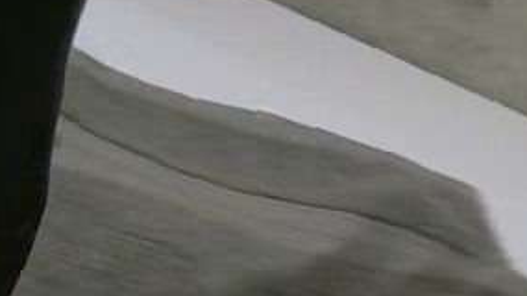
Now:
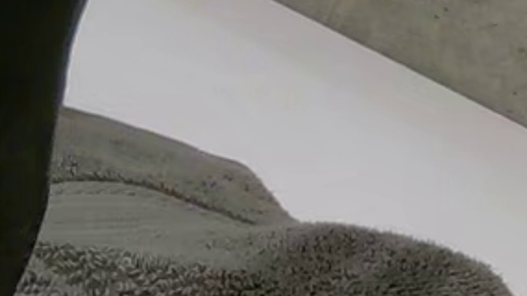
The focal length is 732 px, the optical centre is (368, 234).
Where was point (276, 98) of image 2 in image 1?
[132, 64]
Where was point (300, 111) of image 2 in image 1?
[163, 79]
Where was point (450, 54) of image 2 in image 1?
[376, 8]
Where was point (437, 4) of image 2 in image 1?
out of view
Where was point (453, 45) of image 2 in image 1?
out of view
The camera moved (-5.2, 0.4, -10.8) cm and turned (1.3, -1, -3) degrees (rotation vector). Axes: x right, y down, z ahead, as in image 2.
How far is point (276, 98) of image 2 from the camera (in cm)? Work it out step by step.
Same point in image 1: (132, 64)
Lens distortion: small
Without the rotation = (132, 64) rotated by (-1.3, 1, 3) degrees = (156, 71)
Parallax in x = 156 - 276 = -120 px
Pixels from centre = 156 - 368 = -212 px
Depth = (focal length * move right - pixels from centre * move ahead) / parallax = (732 * (-5.2) - (-212) * (-10.8)) / (-120) = (-3806.4 - 2289.6) / (-120) = -6096 / (-120) = 50.8 cm
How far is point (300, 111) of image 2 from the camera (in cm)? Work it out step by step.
Same point in image 1: (163, 79)
Lens distortion: small
Without the rotation = (163, 79) rotated by (-1.3, 1, 3) degrees = (185, 87)
Parallax in x = 185 - 300 = -115 px
Pixels from centre = 185 - 368 = -183 px
Depth = (focal length * move right - pixels from centre * move ahead) / parallax = (732 * (-5.2) - (-183) * (-10.8)) / (-115) = (-3806.4 - 1976.4) / (-115) = -5782.8 / (-115) = 50.3 cm
